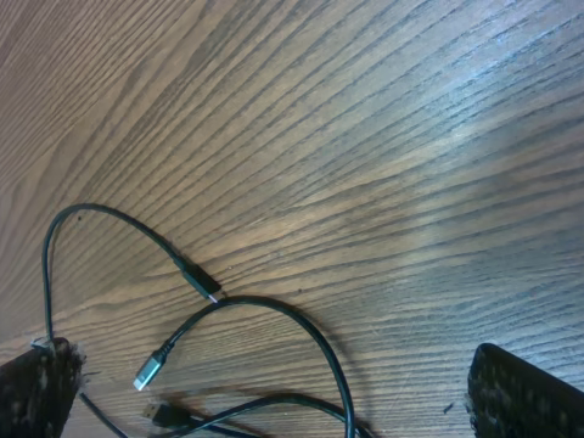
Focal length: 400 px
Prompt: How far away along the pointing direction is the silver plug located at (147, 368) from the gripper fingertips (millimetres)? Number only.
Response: 144

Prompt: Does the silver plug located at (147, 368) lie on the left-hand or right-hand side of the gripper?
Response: left

